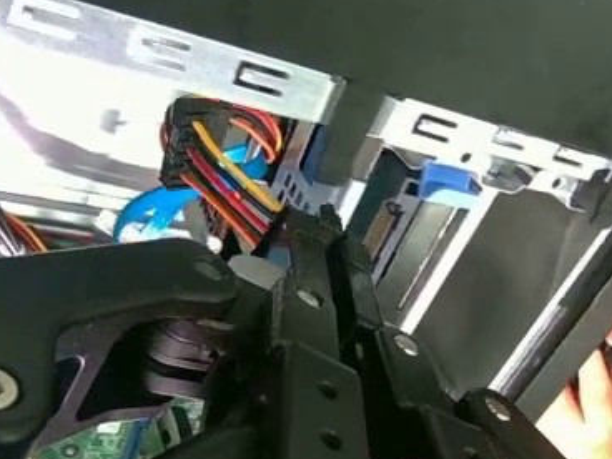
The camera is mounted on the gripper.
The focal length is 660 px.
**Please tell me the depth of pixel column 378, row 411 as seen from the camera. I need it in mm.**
110mm

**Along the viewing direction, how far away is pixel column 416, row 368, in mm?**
119mm

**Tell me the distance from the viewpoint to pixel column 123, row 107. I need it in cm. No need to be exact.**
31cm

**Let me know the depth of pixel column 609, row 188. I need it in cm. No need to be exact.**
20cm

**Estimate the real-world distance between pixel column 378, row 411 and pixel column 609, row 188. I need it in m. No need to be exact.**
0.12m

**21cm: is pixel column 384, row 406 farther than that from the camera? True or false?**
false

